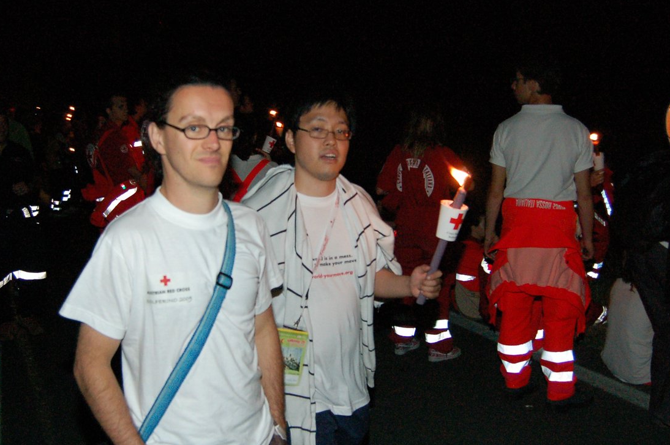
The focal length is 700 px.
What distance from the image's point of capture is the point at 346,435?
344cm

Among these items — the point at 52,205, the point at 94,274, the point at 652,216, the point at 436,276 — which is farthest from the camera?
the point at 52,205

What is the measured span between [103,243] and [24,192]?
5.55 metres

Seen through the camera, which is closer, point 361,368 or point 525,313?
point 361,368

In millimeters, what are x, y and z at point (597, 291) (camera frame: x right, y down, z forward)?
(3062, 798, 8394)

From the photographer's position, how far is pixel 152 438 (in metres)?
2.33

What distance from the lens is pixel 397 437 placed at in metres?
5.19

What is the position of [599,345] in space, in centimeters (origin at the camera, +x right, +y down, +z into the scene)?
(252, 117, 688)

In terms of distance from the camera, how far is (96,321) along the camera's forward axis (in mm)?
2194

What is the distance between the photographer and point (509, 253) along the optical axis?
18.4 feet

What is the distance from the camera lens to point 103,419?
2209 millimetres

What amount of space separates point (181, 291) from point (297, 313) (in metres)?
1.02

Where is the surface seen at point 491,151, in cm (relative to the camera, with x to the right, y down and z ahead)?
(126, -58, 574)

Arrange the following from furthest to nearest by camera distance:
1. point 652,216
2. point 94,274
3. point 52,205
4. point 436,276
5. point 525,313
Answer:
point 52,205 → point 525,313 → point 652,216 → point 436,276 → point 94,274

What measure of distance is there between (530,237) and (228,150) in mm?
3654

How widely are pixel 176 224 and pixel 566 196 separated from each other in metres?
4.00

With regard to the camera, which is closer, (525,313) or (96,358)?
(96,358)

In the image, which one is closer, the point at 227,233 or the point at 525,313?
the point at 227,233

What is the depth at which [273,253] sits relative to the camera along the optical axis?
282 cm

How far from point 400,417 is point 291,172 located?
2.82 m

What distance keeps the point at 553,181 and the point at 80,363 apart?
13.7 ft

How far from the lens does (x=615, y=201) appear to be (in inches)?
201

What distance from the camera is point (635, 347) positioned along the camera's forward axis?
5795mm
